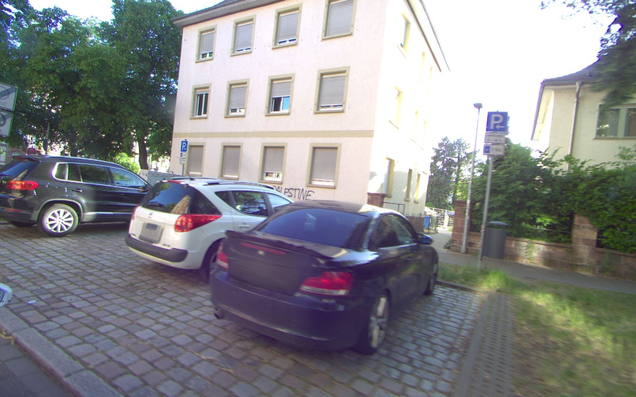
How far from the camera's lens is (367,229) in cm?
338

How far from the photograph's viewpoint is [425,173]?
776 inches

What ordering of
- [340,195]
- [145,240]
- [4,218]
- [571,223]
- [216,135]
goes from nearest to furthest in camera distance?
[145,240] < [4,218] < [571,223] < [340,195] < [216,135]

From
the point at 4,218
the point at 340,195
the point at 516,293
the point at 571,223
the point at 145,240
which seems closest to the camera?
the point at 145,240

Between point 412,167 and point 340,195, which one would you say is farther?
point 412,167

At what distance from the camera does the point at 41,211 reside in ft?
21.8

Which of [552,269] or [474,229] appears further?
[474,229]

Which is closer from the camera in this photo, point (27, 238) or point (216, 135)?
point (27, 238)

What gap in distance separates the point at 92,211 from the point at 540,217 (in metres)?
12.0

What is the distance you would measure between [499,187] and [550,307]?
227 inches

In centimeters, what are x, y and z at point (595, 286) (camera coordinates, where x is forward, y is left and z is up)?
(743, -627, -174)

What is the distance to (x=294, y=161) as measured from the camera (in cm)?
1437

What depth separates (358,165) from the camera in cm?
1278

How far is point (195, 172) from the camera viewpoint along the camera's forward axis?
17977mm

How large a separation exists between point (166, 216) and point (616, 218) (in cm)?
1096

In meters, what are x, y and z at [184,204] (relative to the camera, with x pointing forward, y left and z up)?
(4.66, 1.92, 0.04)

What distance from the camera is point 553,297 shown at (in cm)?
571

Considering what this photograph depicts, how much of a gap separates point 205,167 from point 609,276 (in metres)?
16.7

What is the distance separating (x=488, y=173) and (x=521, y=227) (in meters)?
1.87

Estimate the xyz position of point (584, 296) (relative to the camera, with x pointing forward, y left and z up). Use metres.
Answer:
(6.06, -4.92, -1.59)

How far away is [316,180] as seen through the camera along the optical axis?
45.7 ft

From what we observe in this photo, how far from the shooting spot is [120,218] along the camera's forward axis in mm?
7981

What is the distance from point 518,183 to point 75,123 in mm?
19819
